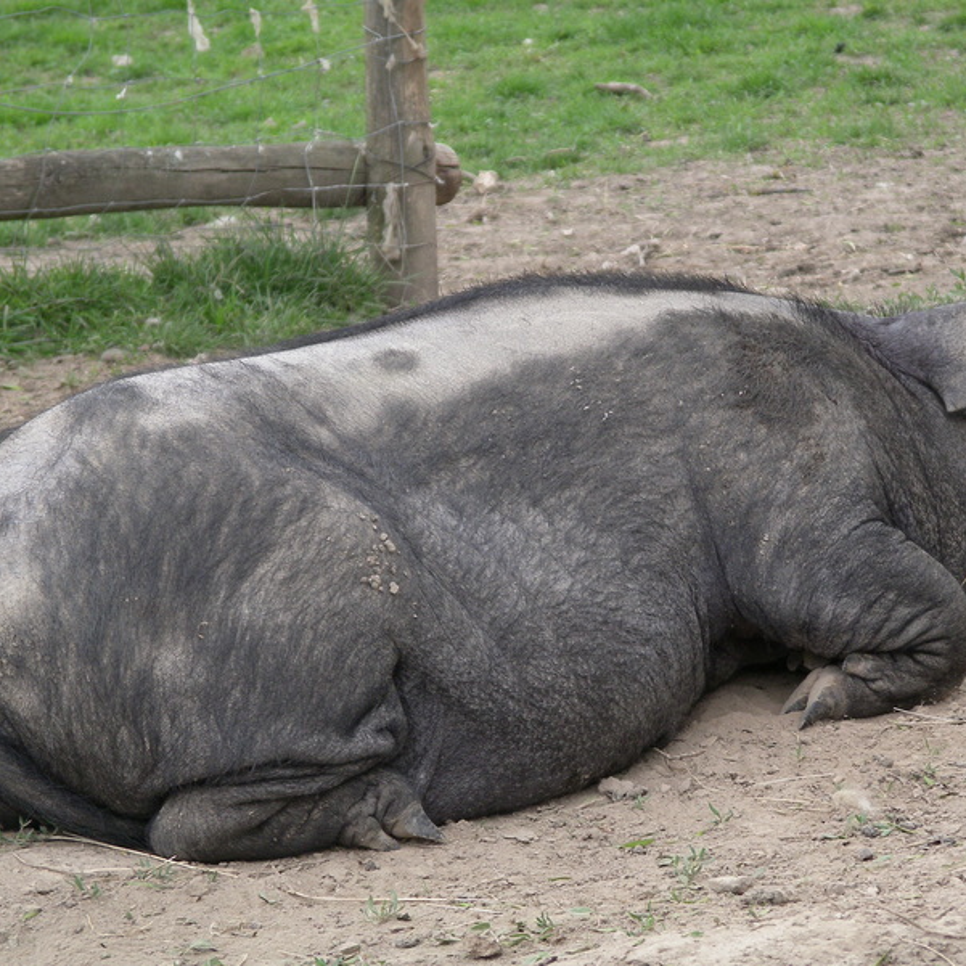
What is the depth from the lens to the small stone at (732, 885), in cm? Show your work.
Edges: (705, 885), (754, 885)
True size across the view ≈ 9.5 cm
Apparent size = 754 - 705 = 49 px
Focal length ≈ 3150 px
Distance = focal length * true size / apparent size = 3150 * 9.5 / 49 = 610.7 cm
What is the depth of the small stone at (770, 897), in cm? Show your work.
Edges: (741, 897), (792, 897)
True size across the view ≈ 9.5 cm
Apparent size = 792 - 741 = 51 px
Distance = focal length * true size / apparent size = 3150 * 9.5 / 51 = 586.8 cm
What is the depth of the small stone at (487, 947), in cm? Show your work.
Edges: (466, 948), (503, 948)
True size across the view ≈ 6.8 cm
Apparent size = 503 - 466 = 37 px
Distance = focal length * true size / apparent size = 3150 * 6.8 / 37 = 578.9 cm
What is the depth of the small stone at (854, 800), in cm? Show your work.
Edges: (831, 796), (877, 809)
True size across the view ≈ 10.6 cm
Apparent size = sqrt((877 - 831)^2 + (809 - 796)^2) = 48 px
Distance = focal length * true size / apparent size = 3150 * 10.6 / 48 = 695.6 cm
